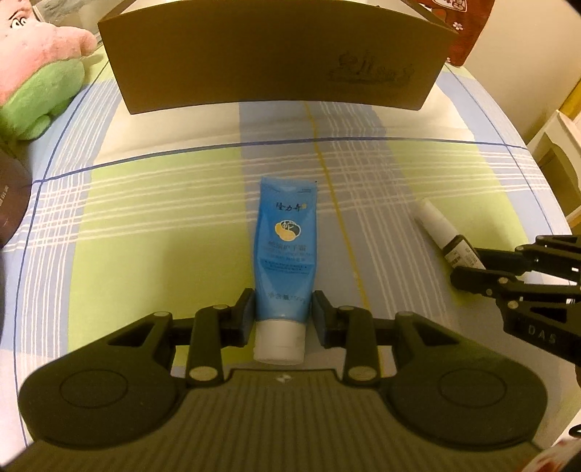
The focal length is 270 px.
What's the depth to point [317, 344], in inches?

6.2 inches

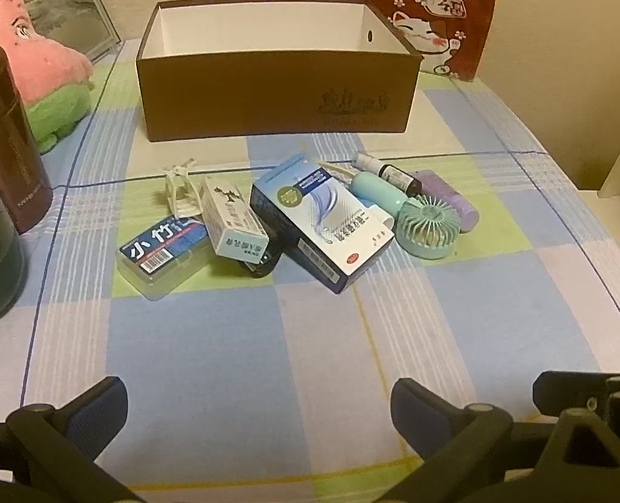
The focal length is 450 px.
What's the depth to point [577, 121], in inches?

47.4 inches

